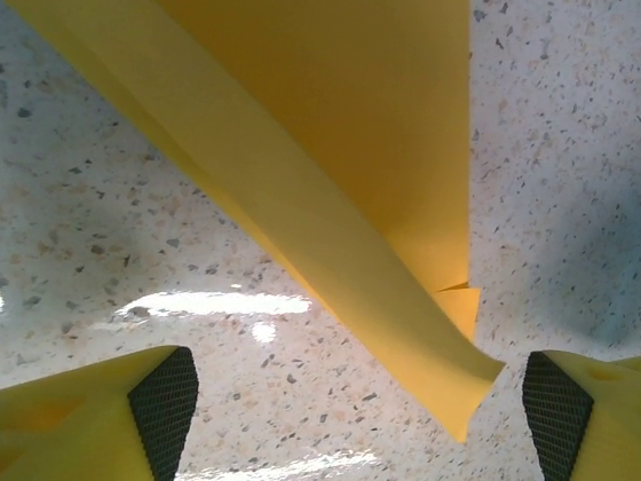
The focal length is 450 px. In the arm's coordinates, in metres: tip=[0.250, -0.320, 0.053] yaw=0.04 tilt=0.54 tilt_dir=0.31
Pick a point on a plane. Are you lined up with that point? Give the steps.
Plane: at (331, 138)
Going straight down, the gripper lands at: (287, 282)
Offset right in the image ~ 0.014 m
Offset up in the image ~ 0.041 m
Image right, in the arm's axes = (cos(yaw), sin(yaw)) = (cos(0.04), sin(0.04)) = (0.999, 0.040)
Image up, in the arm's axes = (-sin(yaw), cos(yaw)) = (-0.040, 0.999)
Move = offset right * image right + offset up * image up = 0.014 * (0.999, 0.040) + 0.041 * (-0.040, 0.999) = (0.012, 0.042) m
Goal = tip + move = (0.250, -0.320) + (0.012, 0.042) = (0.262, -0.278) m
Distance to move = sqrt(0.012**2 + 0.042**2) = 0.044 m
Lined up (within 0.02 m)? 0.044 >= 0.02, so no
